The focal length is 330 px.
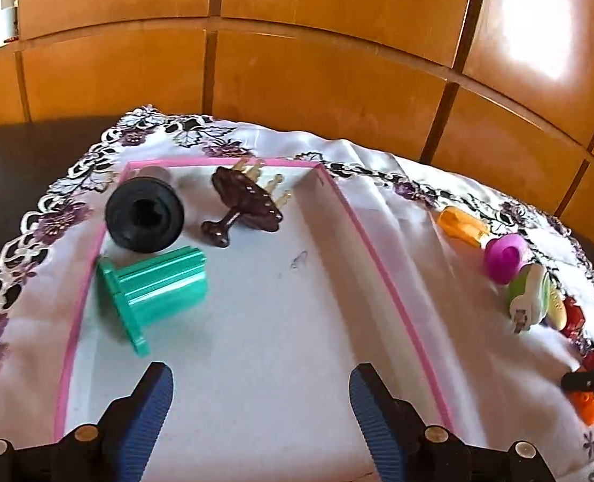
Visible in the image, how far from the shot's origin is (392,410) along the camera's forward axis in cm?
8.2

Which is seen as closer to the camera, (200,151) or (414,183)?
(200,151)

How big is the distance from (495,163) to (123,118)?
65.3 centimetres

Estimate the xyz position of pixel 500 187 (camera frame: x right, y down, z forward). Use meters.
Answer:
(0.416, -0.120, 0.571)

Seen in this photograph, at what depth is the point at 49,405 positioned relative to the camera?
0.416ft

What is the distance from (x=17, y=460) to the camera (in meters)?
0.046

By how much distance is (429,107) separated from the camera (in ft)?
1.618

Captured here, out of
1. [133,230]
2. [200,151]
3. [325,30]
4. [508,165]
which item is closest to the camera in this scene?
[133,230]

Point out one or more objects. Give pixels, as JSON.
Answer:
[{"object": "pink tray", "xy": [391, 281]}]

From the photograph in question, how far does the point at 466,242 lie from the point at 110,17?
611 mm

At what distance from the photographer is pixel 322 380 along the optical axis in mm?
179

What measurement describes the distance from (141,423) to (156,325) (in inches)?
4.67

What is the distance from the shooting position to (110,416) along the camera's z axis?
0.228ft

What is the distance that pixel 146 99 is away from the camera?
1.579 ft

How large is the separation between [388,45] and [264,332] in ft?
1.518

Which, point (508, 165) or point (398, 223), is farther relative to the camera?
point (508, 165)

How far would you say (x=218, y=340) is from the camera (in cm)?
18.6

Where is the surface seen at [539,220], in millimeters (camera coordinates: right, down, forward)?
(446, -53, 481)
